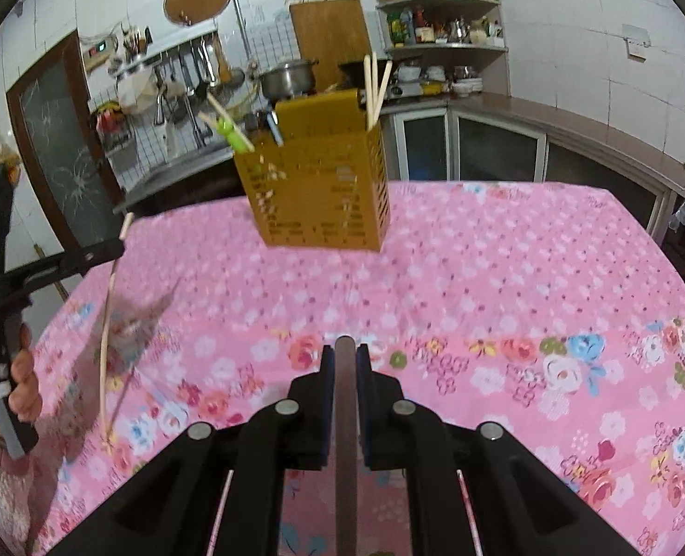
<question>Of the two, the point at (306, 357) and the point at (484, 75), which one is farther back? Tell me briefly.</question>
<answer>Looks like the point at (484, 75).</answer>
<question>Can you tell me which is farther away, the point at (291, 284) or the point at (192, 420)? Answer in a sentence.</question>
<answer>The point at (291, 284) lies farther out.</answer>
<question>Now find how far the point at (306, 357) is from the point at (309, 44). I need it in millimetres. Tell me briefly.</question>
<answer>Estimated: 1666 millimetres.</answer>
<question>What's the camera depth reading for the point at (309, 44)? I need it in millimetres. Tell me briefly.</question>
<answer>About 1182 millimetres from the camera.</answer>
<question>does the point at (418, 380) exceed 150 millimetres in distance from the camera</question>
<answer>Yep.</answer>
